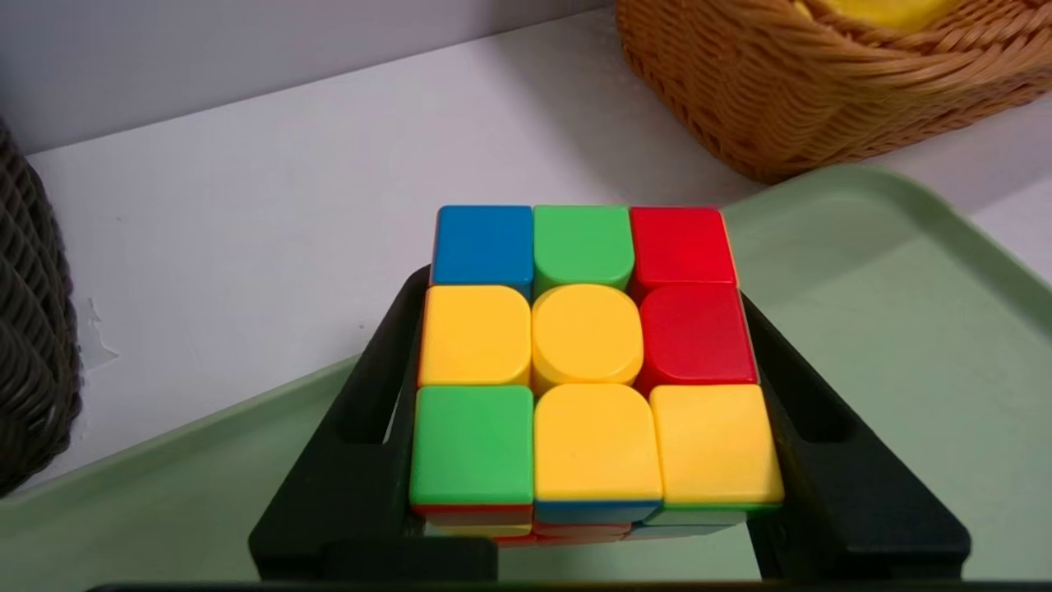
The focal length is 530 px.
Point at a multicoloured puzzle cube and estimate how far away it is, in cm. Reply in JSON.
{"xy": [593, 441], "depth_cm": 8.4}
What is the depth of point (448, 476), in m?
0.080
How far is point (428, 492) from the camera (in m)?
0.079
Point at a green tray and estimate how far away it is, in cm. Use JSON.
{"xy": [907, 307], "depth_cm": 19.8}
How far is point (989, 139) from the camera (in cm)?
25.6
